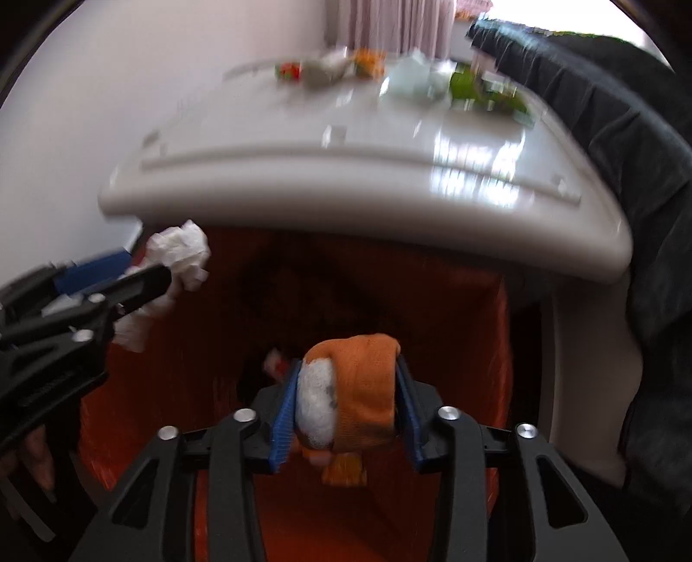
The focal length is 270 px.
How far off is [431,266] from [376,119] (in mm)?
161

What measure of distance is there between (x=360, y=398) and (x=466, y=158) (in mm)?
214

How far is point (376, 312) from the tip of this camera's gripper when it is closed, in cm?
14.6

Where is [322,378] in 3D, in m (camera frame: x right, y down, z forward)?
(-0.010, 0.030, 0.099)

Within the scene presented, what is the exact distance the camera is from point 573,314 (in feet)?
0.974

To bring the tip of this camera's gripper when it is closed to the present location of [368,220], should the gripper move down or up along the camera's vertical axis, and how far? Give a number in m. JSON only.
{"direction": "up", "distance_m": 0.090}

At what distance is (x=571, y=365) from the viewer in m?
0.278

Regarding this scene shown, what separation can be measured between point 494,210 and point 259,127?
240mm

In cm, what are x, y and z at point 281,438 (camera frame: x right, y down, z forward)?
(-2.1, 4.3, 7.4)

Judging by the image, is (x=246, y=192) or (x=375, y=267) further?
(x=375, y=267)

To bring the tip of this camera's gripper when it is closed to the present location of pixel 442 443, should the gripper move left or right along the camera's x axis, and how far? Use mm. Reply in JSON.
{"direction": "right", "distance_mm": 27}

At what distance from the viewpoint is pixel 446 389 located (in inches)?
9.86

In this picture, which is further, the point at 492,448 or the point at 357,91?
the point at 357,91

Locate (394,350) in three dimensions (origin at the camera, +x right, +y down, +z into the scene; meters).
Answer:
(0.018, 0.020, 0.104)

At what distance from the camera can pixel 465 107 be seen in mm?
248

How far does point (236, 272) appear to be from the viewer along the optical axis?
10.78 inches

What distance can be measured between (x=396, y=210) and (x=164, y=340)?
0.960 ft

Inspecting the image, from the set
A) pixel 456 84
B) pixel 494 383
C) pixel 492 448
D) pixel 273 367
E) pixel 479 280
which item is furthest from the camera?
pixel 273 367

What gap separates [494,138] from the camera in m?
0.213

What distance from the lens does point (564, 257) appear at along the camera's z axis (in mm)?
154

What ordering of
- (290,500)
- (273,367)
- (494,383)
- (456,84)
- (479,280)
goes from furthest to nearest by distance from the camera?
1. (273,367)
2. (290,500)
3. (456,84)
4. (479,280)
5. (494,383)

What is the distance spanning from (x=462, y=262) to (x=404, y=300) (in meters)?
0.065

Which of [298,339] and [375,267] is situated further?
[298,339]

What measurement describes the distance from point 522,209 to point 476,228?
0.156 ft

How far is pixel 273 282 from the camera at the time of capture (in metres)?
0.277

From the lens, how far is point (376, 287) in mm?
236

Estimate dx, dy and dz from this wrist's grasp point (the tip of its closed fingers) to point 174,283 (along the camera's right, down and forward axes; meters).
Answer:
(-0.104, -0.047, 0.004)
